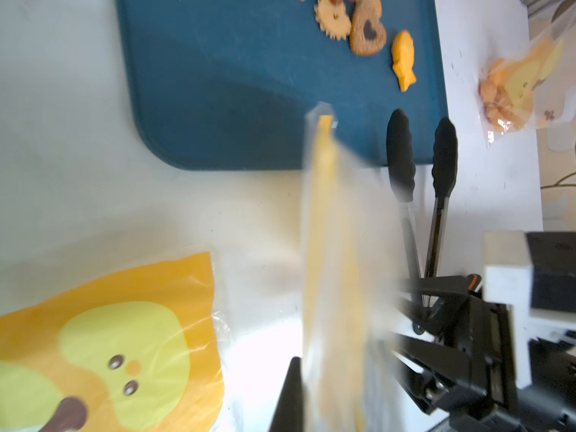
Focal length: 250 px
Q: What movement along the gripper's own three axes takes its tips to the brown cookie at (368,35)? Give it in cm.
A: right: 6.6 centimeters, up: 13.7 centimeters, forward: 27.2 centimeters
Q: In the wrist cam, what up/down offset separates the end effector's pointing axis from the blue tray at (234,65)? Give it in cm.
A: up: 10.5 centimeters
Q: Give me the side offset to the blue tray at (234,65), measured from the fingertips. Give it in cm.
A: left: 6.1 centimeters
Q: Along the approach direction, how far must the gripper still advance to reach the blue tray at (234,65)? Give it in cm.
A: around 18.2 centimeters
